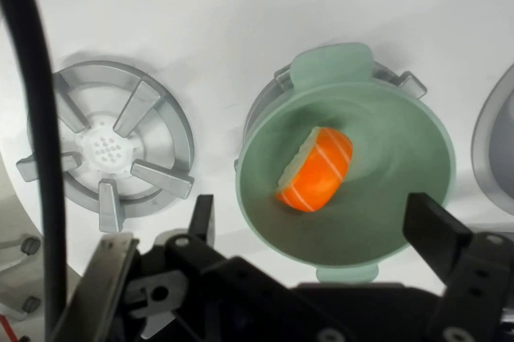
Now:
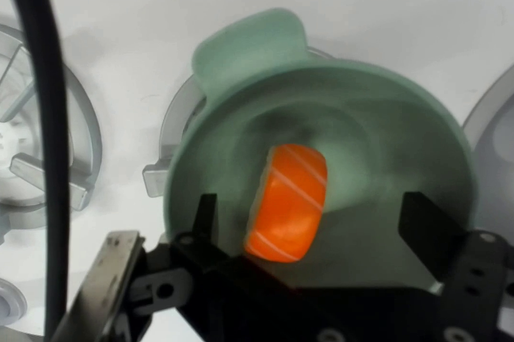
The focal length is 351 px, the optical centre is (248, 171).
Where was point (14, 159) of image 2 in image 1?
[134, 164]
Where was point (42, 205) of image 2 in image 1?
[148, 197]
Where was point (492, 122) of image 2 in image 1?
[507, 99]
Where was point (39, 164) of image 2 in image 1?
[149, 165]
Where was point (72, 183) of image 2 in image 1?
[180, 178]
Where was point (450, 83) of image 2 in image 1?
[472, 72]
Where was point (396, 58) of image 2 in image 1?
[428, 57]
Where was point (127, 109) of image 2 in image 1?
[214, 116]
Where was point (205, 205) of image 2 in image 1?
on the gripper
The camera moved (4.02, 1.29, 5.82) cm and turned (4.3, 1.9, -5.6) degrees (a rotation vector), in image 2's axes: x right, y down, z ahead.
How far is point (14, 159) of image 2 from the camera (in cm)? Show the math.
In image 1: (134, 164)
Lens distortion: small
With the camera's turn undone = (134, 164) rotated by (-4.3, -1.9, 5.6) degrees = (121, 179)
Shift in x = 121 − 14 = 107 px
Pixels from centre = 121 − 248 = -127 px
Depth = (focal length × move right − pixels from centre × move ahead) ÷ shift = (351 × 4.02 − (-127) × 5.82) ÷ 107 = (1411.02 − (-739.14)) ÷ 107 = 2150.16 ÷ 107 = 20.1 cm
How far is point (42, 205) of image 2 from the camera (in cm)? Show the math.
In image 1: (148, 197)
Lens distortion: small
With the camera's turn undone = (148, 197) rotated by (-4.3, -1.9, 5.6) degrees = (131, 213)
Shift in x = 131 − 42 = 89 px
Pixels from centre = 131 − 248 = -117 px
Depth = (focal length × move right − pixels from centre × move ahead) ÷ shift = (351 × 4.02 − (-117) × 5.82) ÷ 89 = (1411.02 − (-680.94)) ÷ 89 = 2091.96 ÷ 89 = 23.5 cm
